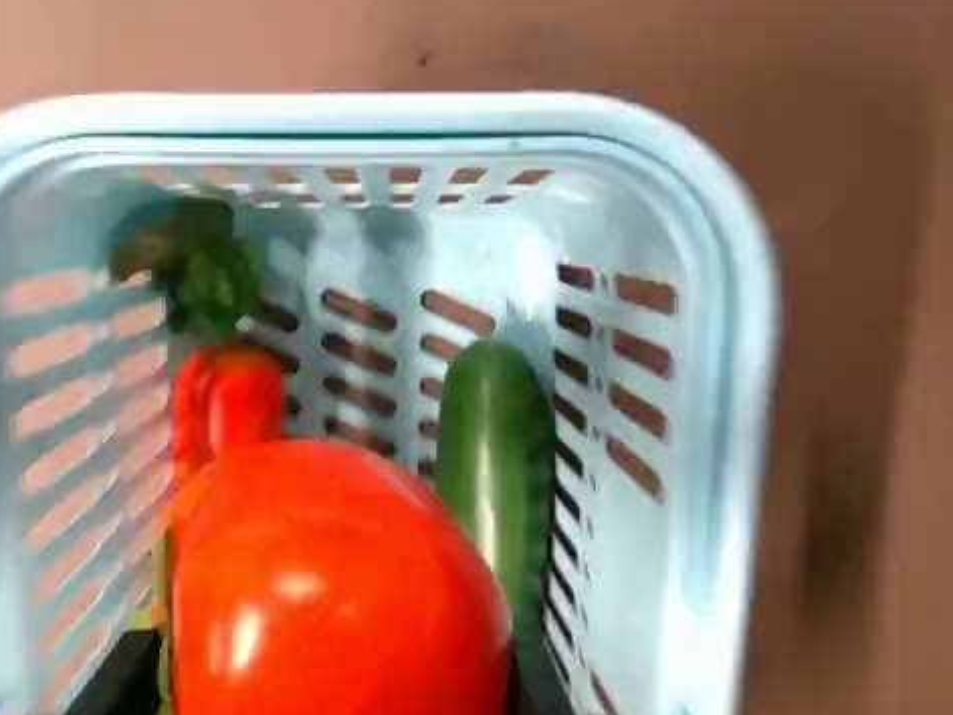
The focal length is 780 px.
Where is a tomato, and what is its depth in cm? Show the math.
Location: (344, 629)
Edges: (174, 650), (508, 655)
Apparent size = sqrt((508 - 174)^2 + (655 - 650)^2) = 334 px
Physical size: about 5.8 cm
Depth = focal length * physical size / apparent size = 780 * 5.8 / 334 = 13.5 cm
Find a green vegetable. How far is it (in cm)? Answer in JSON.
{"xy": [495, 413], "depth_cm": 29.9}
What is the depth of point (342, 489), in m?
0.144
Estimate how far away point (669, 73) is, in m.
0.306
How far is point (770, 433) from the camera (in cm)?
33.6
